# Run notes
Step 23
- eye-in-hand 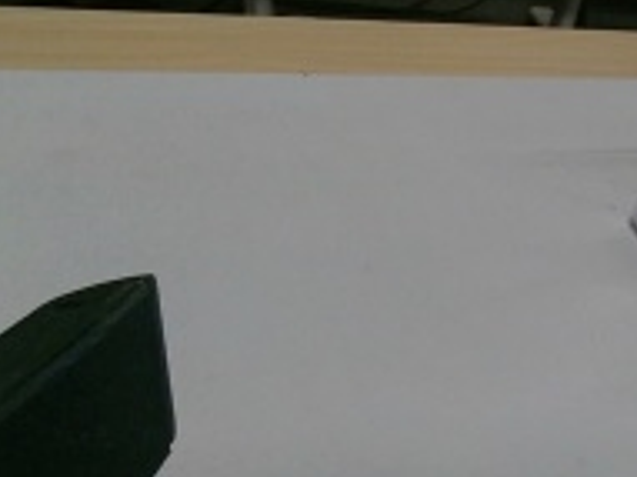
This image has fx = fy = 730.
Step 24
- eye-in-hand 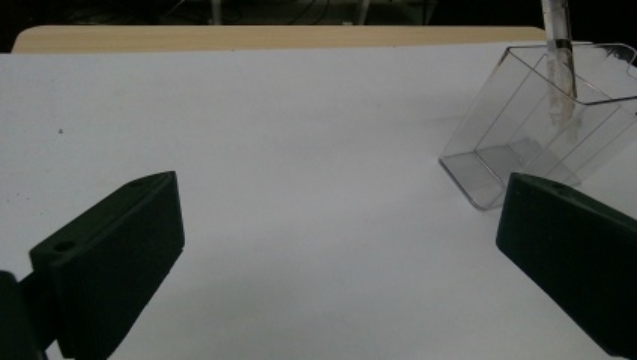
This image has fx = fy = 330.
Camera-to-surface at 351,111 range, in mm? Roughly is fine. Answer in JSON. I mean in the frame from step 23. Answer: {"estimate_mm": 356}
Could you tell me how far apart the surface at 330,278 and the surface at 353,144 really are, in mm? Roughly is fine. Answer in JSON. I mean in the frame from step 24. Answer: {"estimate_mm": 125}
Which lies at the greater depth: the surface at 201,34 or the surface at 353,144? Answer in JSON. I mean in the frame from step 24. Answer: {"estimate": "surface at 201,34"}
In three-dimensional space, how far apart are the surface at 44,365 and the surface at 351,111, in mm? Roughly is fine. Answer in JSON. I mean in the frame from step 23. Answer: {"estimate_mm": 295}
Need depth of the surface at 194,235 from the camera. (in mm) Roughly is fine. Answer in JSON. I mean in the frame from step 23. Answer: {"estimate_mm": 285}
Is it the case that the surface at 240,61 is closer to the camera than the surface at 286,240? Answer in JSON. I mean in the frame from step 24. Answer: {"estimate": false}
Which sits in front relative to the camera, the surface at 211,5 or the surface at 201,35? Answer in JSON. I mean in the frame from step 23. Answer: {"estimate": "surface at 201,35"}
